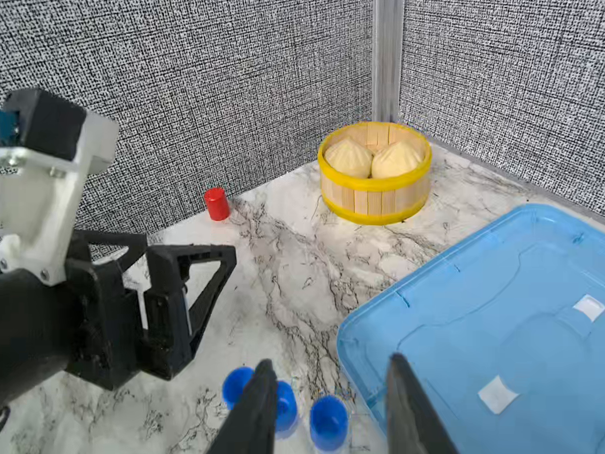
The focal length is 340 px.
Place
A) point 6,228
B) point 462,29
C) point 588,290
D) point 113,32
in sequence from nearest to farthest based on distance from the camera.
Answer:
1. point 6,228
2. point 588,290
3. point 113,32
4. point 462,29

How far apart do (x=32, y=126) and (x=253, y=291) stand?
0.27 m

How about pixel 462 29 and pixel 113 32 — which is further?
pixel 462 29

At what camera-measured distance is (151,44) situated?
44.0 cm

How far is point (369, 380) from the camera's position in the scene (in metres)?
0.31

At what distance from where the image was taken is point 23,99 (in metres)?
0.17

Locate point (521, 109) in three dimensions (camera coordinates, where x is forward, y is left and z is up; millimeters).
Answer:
(474, -334, 168)

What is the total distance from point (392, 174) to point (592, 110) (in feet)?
0.89

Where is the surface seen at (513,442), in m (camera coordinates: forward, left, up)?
(0.261, -0.159, -0.150)

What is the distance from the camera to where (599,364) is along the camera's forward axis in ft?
0.94

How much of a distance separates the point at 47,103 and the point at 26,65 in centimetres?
31.2

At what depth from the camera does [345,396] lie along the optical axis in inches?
12.15

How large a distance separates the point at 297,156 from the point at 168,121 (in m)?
0.25

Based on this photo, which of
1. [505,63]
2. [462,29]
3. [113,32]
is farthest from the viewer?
[462,29]

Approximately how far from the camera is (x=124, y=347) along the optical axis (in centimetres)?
19.6

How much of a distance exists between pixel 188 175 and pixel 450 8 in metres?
0.50

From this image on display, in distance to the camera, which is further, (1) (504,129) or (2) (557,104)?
(1) (504,129)

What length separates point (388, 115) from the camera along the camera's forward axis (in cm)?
68.2

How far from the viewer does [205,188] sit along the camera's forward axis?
59.0cm

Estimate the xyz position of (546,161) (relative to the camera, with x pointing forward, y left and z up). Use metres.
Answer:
(0.473, -0.367, 0.093)

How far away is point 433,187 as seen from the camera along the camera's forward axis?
49.3 cm

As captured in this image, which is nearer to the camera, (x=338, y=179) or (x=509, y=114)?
(x=338, y=179)

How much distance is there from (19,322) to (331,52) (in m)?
0.56
